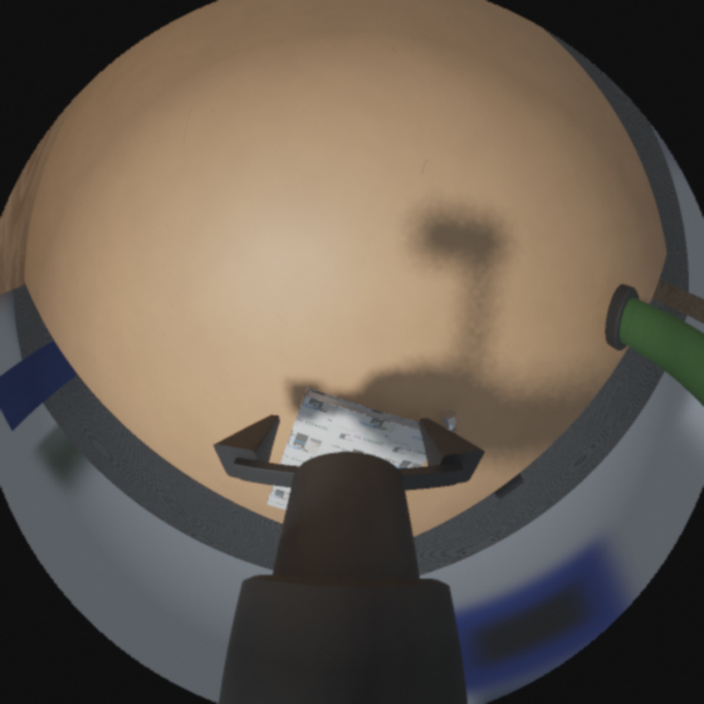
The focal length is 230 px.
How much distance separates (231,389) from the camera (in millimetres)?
193

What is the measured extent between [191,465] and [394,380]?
0.979 ft

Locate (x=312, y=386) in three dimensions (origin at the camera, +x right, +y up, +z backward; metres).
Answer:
(-0.033, -0.029, -0.192)

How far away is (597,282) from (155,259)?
446mm

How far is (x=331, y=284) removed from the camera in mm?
158

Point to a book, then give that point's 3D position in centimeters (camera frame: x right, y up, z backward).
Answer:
(347, 433), at (-0.4, -7.1, -19.8)

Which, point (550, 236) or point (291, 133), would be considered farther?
point (550, 236)

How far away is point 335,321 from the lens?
16.9cm

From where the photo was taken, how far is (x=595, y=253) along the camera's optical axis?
13.6 centimetres

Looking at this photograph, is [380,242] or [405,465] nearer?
[380,242]

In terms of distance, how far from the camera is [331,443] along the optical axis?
0.203 metres

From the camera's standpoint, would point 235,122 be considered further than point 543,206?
No

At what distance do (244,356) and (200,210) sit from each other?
0.411 feet

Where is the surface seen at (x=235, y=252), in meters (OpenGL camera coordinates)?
(-0.085, 0.073, -0.145)

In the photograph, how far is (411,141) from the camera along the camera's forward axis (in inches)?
4.48

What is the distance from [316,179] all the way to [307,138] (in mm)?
35

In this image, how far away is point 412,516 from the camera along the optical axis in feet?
0.972

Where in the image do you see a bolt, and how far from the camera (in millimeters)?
(450, 420), 195 millimeters

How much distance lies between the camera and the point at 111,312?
156 mm
